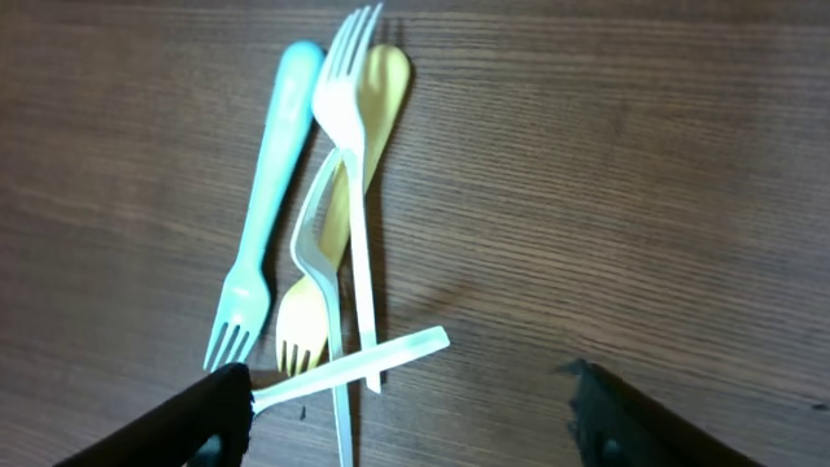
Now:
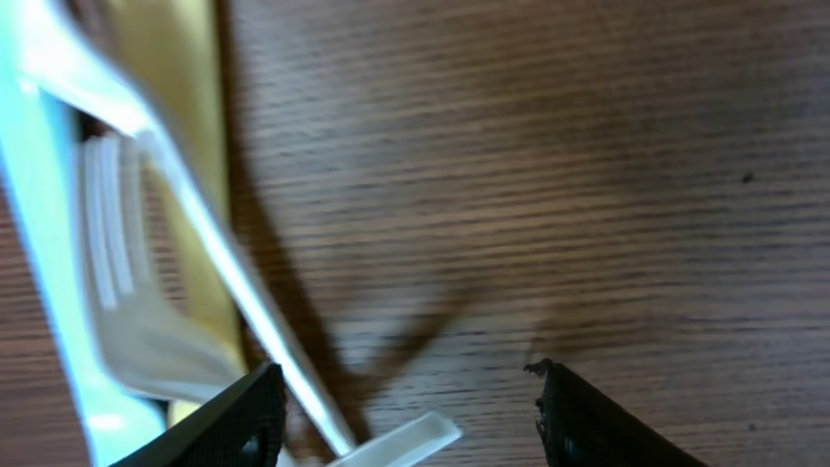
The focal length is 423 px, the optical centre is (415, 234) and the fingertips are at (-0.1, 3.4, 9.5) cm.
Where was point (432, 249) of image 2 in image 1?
[461, 254]
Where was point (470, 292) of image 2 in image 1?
[472, 283]
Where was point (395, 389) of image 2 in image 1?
[411, 327]
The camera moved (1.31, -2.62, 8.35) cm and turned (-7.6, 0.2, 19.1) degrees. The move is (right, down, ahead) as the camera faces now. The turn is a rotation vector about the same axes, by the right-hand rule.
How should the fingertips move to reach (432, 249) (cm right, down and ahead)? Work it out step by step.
Same point in image 1: (461, 254)
Lens distortion: small
With the camera's turn undone = (461, 254) rotated by (7.6, -0.2, -19.1) degrees = (454, 183)
Disparity in y = 183 - 249 = -66 px
Pixels from centre = 183 - 234 = -51 px
Depth = (focal length × move down - pixels from centre × move ahead) / disparity = (423 × (-2.62) - (-51) × 8.35) / (-66) = (-1108.26 - (-425.85)) / (-66) = -682.41 / (-66) = 10.3 cm
Right of the camera = (x - centre x) × depth / focal length = (432 - 415) × 10.3 / 423 = 0.4 cm
Down from the camera = (y - centre y) × depth / focal length = (249 - 234) × 10.3 / 423 = 0.4 cm
From the fingertips = (right, down, depth) - fingertips = (0.4, 0.4, 10.3) - (-0.1, 3.4, 9.5) = (0.5, -3.0, 0.8) cm
Between the fingers? no
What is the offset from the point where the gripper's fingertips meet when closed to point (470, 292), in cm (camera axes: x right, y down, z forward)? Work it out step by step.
Same point in image 1: (472, 283)
Lens distortion: small
With the camera's turn undone = (472, 283) rotated by (7.6, -0.2, -19.1) degrees = (474, 207)
Disparity in y = 207 - 292 = -85 px
Pixels from centre = 207 - 234 = -27 px
Depth = (focal length × move down - pixels from centre × move ahead) / disparity = (423 × (-2.62) - (-27) × 8.35) / (-85) = (-1108.26 - (-225.45)) / (-85) = -882.81 / (-85) = 10.4 cm
Right of the camera = (x - centre x) × depth / focal length = (470 - 415) × 10.4 / 423 = 1.4 cm
Down from the camera = (y - centre y) × depth / focal length = (292 - 234) × 10.4 / 423 = 1.4 cm
From the fingertips = (right, down, depth) - fingertips = (1.4, 1.4, 10.4) - (-0.1, 3.4, 9.5) = (1.5, -2.0, 0.9) cm
Between the fingers? no
